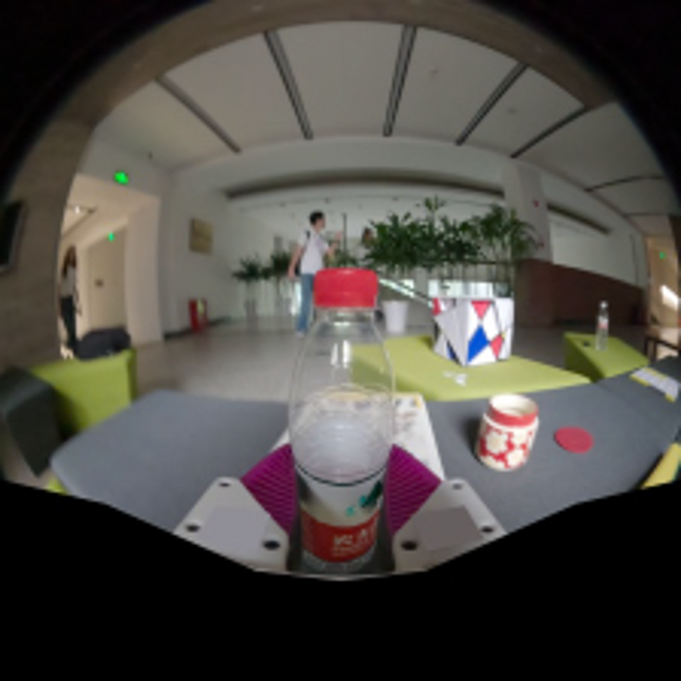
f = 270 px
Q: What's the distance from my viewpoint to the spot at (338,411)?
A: The camera is 105 mm from the spot at (338,411).
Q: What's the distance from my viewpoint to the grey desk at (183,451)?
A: The camera is 364 mm from the grey desk at (183,451).
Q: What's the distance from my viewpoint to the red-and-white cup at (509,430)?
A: The camera is 282 mm from the red-and-white cup at (509,430).
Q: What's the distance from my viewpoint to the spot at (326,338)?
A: The camera is 110 mm from the spot at (326,338).
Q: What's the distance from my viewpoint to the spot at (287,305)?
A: The camera is 6401 mm from the spot at (287,305).
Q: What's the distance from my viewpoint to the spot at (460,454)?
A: The camera is 352 mm from the spot at (460,454).
